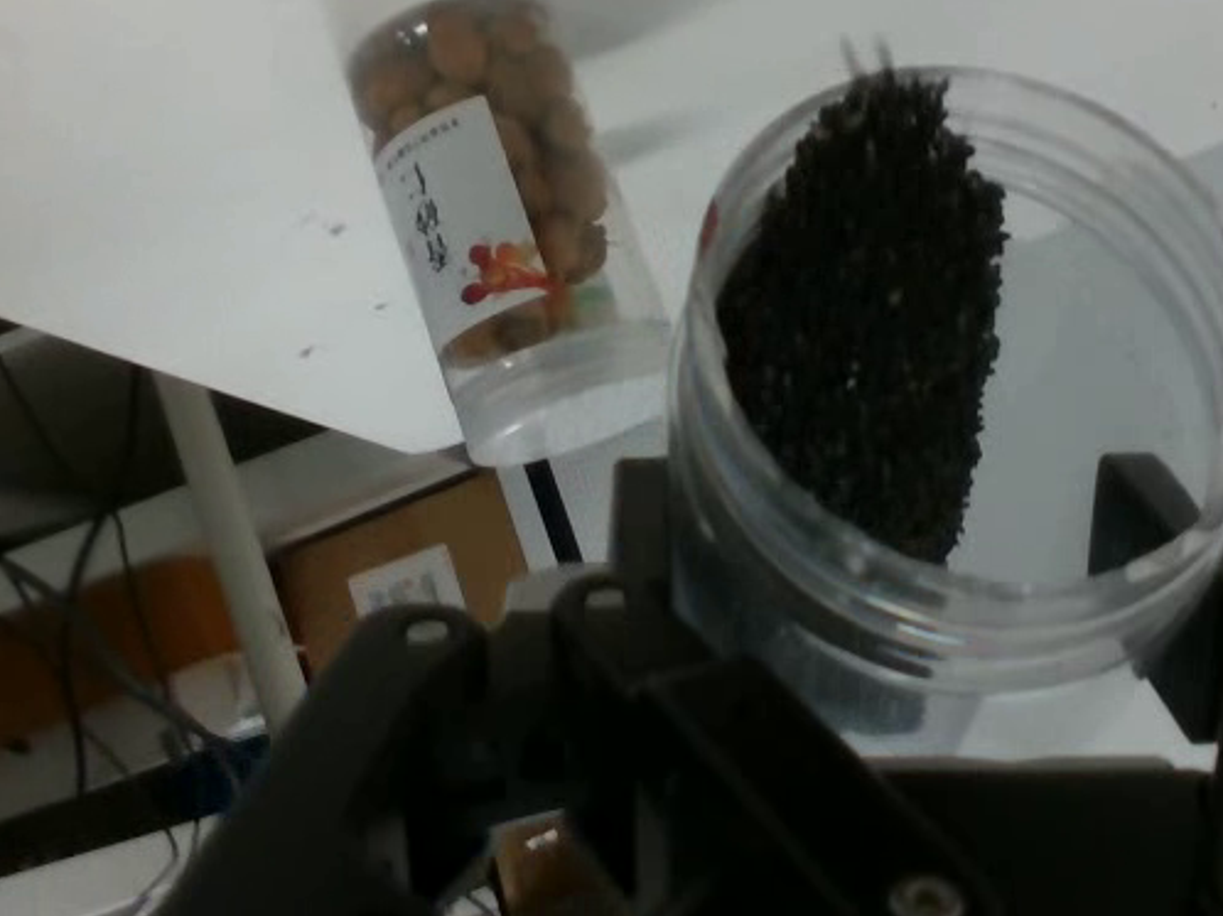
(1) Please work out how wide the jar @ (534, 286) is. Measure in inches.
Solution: 2.3 in.
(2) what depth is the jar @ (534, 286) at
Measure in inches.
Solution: 15.2 in.
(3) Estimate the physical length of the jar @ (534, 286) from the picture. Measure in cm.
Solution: 13.0 cm.
